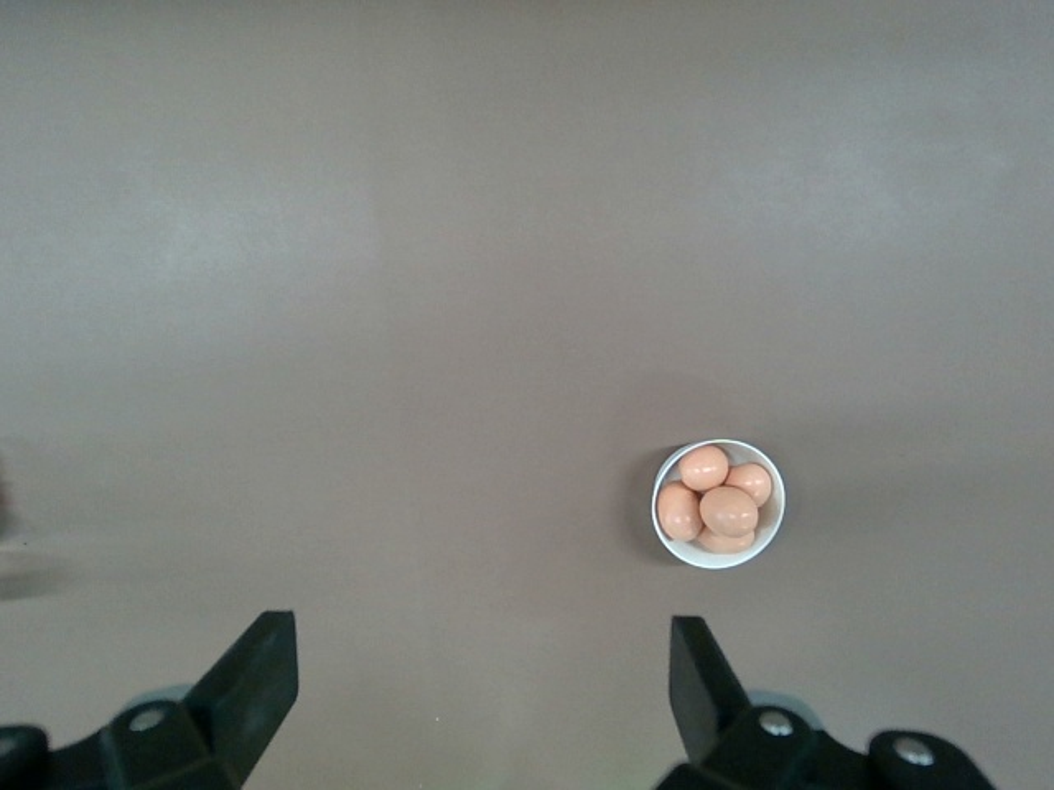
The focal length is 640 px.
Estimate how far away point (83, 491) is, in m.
0.590
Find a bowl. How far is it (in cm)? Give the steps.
Pixel: (741, 453)
Endpoints: (718, 440), (718, 568)
Span in pixels = 568 - 440 = 128 px
Physical span ≈ 11.5 cm
Distance = focal length * physical span / span in pixels = 640 * 11.5 / 128 = 57.5 cm
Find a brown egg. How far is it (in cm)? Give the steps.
Pixel: (679, 502)
Endpoints: (673, 482), (684, 540)
Span in pixels = sqrt((684 - 673)^2 + (540 - 482)^2) = 59 px
Physical span ≈ 5.2 cm
Distance = focal length * physical span / span in pixels = 640 * 5.2 / 59 = 56.4 cm
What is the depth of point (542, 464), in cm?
59.6
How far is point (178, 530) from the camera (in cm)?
59.8
